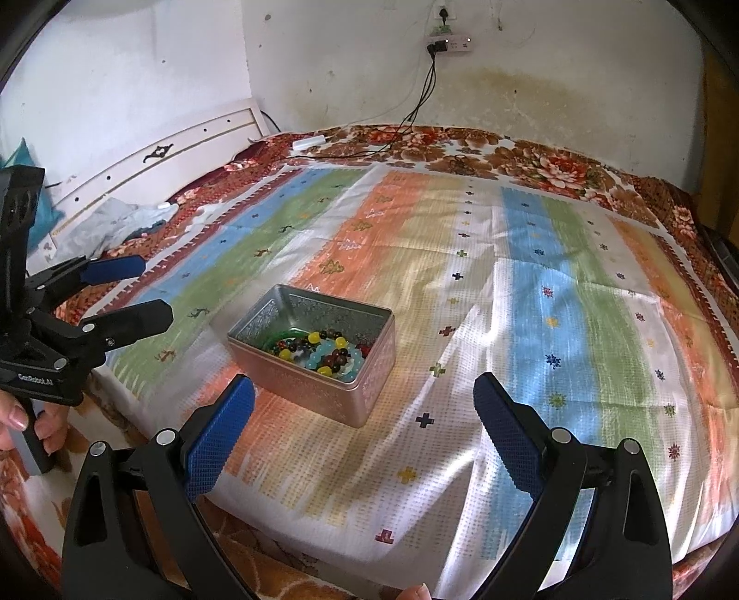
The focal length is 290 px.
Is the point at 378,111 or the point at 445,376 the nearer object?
the point at 445,376

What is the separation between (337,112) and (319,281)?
1.037 metres

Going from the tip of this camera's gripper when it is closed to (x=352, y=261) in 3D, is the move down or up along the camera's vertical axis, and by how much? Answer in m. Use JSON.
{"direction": "up", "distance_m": 0.101}

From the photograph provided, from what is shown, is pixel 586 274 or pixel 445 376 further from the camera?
pixel 586 274

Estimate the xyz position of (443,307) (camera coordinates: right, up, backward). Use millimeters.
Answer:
(95, -6, -353)

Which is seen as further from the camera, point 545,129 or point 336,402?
point 545,129

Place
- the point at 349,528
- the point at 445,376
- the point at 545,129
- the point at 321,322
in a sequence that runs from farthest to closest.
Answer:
the point at 545,129 > the point at 321,322 > the point at 445,376 > the point at 349,528

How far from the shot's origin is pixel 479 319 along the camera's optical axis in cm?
32.9

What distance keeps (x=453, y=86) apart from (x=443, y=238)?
804mm

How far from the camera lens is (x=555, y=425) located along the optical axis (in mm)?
216

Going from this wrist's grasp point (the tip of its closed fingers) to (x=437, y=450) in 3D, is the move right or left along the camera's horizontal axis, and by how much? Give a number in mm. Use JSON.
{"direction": "right", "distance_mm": 56}

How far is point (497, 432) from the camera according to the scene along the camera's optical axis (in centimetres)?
8.7

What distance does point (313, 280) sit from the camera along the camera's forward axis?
41.5 cm

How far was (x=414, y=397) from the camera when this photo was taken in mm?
257

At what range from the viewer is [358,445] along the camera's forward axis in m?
0.224

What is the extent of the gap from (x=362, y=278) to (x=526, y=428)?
1.169 ft

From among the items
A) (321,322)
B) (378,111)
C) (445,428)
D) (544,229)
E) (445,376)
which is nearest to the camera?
(445,428)

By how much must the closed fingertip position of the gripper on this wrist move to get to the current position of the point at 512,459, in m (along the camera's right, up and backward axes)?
(0.046, -0.014, 0.056)

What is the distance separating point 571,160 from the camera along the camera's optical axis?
0.716 meters

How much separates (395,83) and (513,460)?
1.228 metres

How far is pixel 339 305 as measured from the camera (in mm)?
284

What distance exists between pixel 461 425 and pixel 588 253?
1.511ft

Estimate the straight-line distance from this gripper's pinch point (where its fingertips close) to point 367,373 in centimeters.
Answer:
9.2

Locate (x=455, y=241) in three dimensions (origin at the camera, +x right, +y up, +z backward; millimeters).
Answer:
(148, 104, -462)

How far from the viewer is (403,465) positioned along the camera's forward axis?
20.3 cm

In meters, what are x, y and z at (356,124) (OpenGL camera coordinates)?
(-0.053, 0.776, -1.063)

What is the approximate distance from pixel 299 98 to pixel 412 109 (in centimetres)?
54.9
